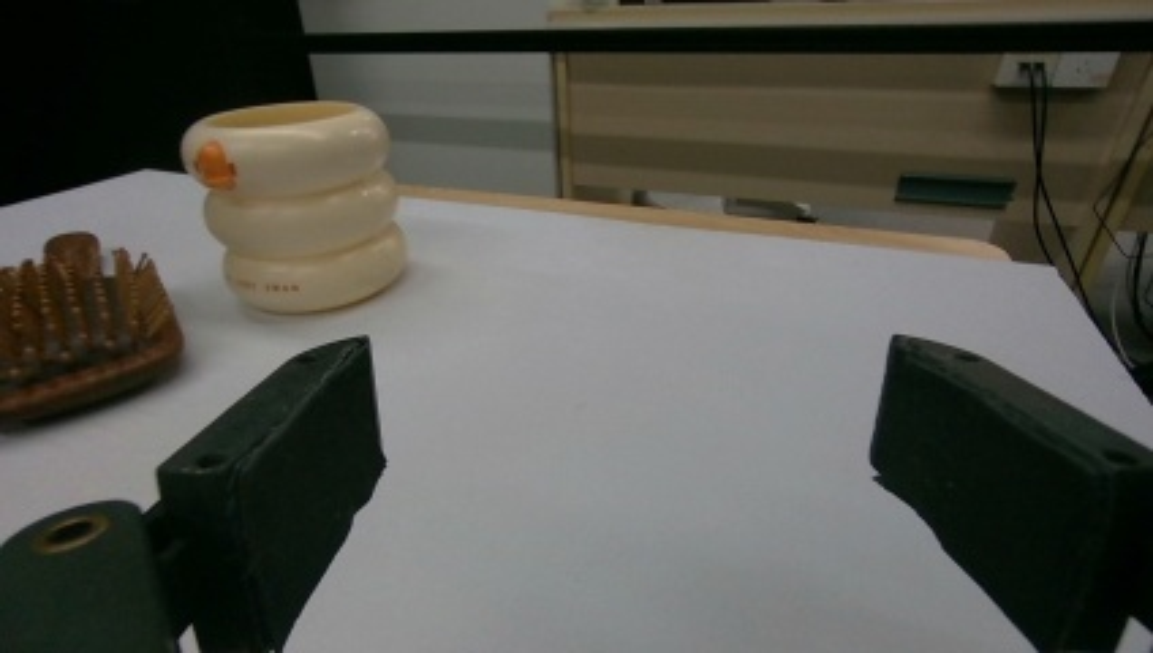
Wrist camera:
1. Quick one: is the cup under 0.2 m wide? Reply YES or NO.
YES
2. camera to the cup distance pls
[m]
0.296 m
